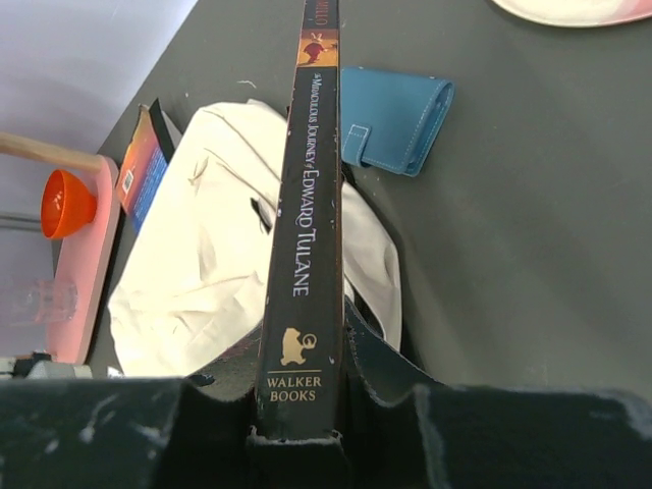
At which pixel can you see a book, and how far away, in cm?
(x=304, y=225), 9.0 centimetres

